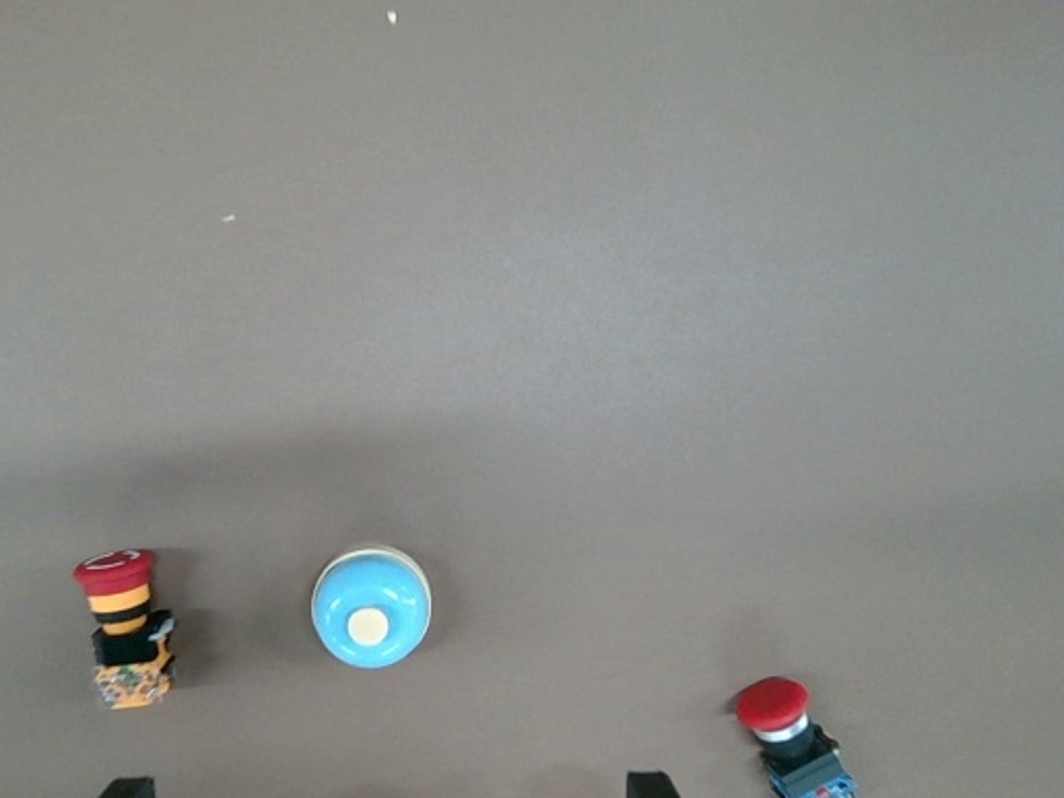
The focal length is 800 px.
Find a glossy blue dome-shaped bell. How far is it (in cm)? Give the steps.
Position in the image: (372, 592)
Endpoints: (371, 547), (371, 667)
Apparent size = 667 - 547 = 120 px
Real size ~ 6.2 cm
Depth = focal length * real size / apparent size = 800 * 6.2 / 120 = 41.3 cm
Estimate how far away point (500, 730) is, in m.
0.448
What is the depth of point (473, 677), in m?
0.443
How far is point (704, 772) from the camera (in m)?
0.454
